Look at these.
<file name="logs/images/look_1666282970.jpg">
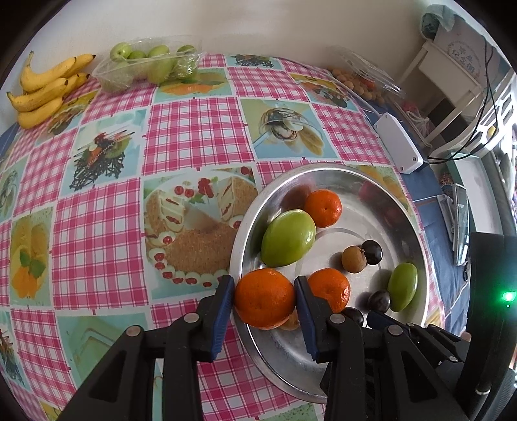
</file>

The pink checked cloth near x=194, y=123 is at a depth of 20.7 centimeters.
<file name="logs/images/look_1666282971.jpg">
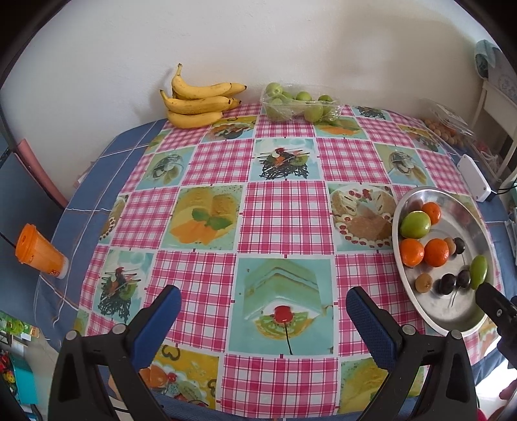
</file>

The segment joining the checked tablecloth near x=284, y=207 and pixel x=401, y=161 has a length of 27.0 centimeters.
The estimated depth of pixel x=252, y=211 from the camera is 28.1 centimeters.
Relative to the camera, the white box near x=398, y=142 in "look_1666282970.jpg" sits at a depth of 26.5 centimeters.
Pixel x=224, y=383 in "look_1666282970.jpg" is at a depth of 12.7 centimeters.
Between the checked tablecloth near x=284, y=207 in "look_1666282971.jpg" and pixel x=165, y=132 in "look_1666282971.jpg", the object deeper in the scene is pixel x=165, y=132 in "look_1666282971.jpg".
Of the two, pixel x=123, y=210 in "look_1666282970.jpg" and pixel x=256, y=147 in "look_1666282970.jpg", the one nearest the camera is pixel x=123, y=210 in "look_1666282970.jpg".
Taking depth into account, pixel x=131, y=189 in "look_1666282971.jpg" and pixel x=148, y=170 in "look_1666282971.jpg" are 5.6 centimeters apart.
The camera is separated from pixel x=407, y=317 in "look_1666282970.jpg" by 17.1 centimeters.
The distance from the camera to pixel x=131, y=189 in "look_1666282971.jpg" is 35.0 centimeters.
